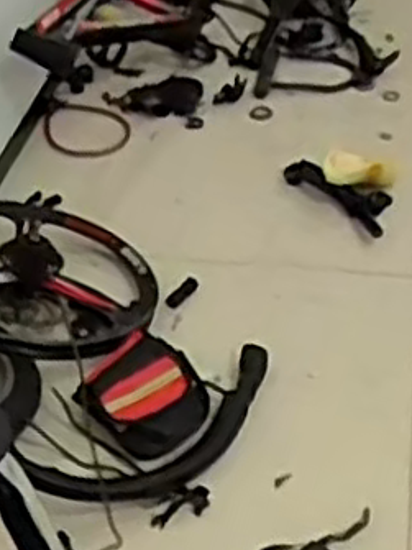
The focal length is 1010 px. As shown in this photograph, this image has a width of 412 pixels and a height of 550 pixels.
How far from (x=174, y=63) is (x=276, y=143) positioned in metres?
0.336

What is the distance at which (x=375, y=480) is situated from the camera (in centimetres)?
134.8

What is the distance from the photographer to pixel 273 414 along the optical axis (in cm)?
137.5

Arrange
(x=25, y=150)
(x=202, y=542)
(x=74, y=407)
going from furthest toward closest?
(x=25, y=150) > (x=74, y=407) > (x=202, y=542)

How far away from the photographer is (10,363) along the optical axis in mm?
1420

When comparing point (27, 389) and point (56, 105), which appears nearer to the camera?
point (27, 389)

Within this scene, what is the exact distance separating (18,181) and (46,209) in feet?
0.567

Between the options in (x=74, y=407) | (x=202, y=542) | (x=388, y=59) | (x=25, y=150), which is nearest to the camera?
(x=202, y=542)

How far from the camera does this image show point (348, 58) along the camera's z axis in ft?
7.063

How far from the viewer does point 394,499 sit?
133.5cm

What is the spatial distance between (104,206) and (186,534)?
0.764 m

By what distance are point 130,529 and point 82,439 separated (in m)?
0.159

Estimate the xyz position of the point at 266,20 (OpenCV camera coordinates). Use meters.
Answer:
(0.130, -0.548, 2.182)

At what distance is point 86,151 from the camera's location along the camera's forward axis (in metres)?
1.968

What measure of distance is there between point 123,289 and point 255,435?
41.8 centimetres

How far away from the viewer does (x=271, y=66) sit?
2.095 m

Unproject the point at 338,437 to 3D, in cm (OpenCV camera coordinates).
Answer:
(17.7, 21.8, 138.3)

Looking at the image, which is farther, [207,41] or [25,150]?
[207,41]

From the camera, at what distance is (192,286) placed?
1.629 meters

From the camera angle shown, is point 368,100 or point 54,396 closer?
point 54,396

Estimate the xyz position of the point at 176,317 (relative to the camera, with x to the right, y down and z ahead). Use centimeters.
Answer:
(-4.6, 6.5, 154.6)

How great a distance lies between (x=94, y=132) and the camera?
2.011m

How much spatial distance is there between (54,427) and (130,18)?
3.392 ft
